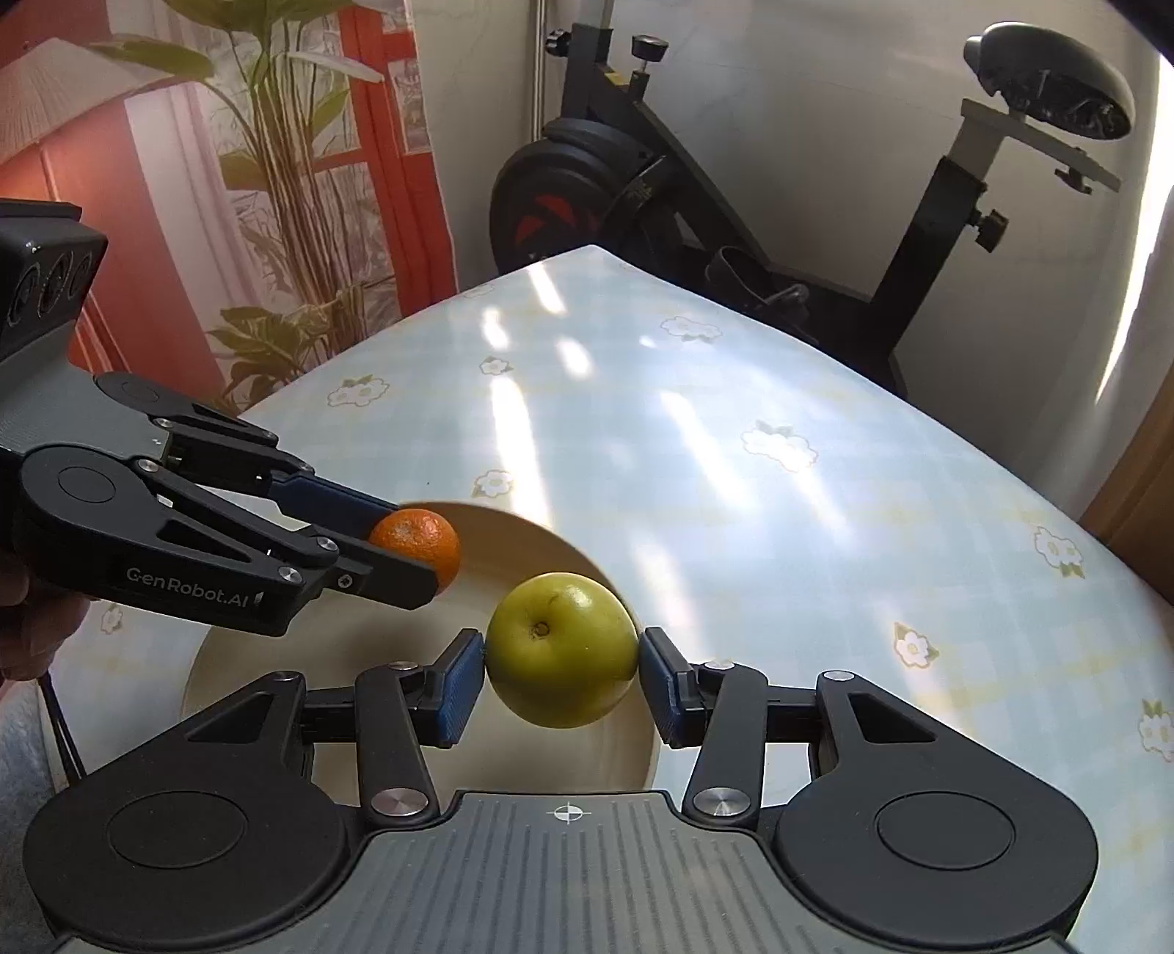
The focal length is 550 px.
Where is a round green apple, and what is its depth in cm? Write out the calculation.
Position in the image: (560, 641)
Opposite edges: (561, 572), (561, 727)
Apparent size = 727 - 572 = 155 px
True size ≈ 4.0 cm
Distance = focal length · true size / apparent size = 550 · 4.0 / 155 = 14.2 cm
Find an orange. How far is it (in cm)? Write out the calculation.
Position in the image: (422, 534)
Opposite edges: (387, 516), (459, 568)
Apparent size = √((459 - 387)² + (568 - 516)²) = 89 px
True size ≈ 3.5 cm
Distance = focal length · true size / apparent size = 550 · 3.5 / 89 = 21.6 cm
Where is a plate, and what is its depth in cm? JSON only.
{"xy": [340, 634], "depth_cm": 23.1}
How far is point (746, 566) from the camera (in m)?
0.250
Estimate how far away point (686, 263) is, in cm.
79.0
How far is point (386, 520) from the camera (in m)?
0.209
